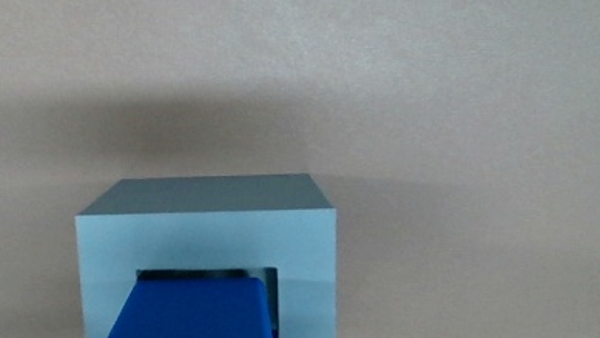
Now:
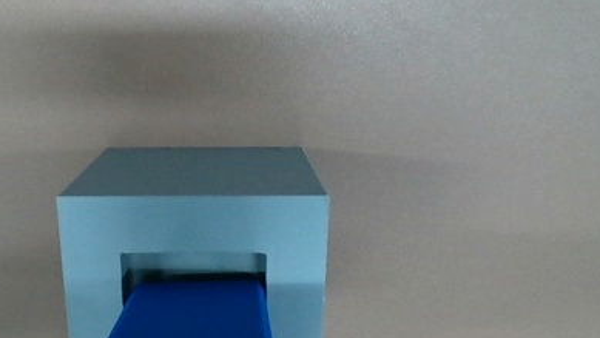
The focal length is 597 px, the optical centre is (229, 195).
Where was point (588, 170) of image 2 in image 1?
[589, 189]
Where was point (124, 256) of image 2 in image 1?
[140, 273]
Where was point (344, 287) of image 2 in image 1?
[356, 311]
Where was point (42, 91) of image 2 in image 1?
[60, 126]
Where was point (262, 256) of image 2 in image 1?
[273, 271]
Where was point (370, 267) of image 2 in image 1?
[381, 290]
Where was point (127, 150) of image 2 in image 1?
[141, 180]
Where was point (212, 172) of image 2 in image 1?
[223, 194]
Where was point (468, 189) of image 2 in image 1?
[472, 210]
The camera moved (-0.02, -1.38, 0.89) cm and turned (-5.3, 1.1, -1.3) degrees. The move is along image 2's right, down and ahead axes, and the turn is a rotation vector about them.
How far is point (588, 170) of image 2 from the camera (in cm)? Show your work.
In image 1: (589, 189)
Lens distortion: small
Without the rotation = (589, 189) rotated by (5.3, -1.1, 1.3) degrees = (576, 142)
Parallax in y = 142 - 170 = -28 px
Pixels from centre = 142 - 195 = -53 px
Depth = (focal length * move down - pixels from centre * move ahead) / parallax = (597 * (-1.38) - (-53) * 0.89) / (-28) = (-823.86 - (-47.17)) / (-28) = -776.69 / (-28) = 27.7 cm
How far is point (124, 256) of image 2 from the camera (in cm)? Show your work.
In image 1: (140, 273)
Lens distortion: small
Without the rotation = (140, 273) rotated by (5.3, -1.1, 1.3) degrees = (128, 215)
Parallax in y = 215 - 256 = -41 px
Pixels from centre = 215 - 195 = 20 px
Depth = (focal length * move down - pixels from centre * move ahead) / parallax = (597 * (-1.38) - 20 * 0.89) / (-41) = (-823.86 - 17.8) / (-41) = -841.66 / (-41) = 20.5 cm
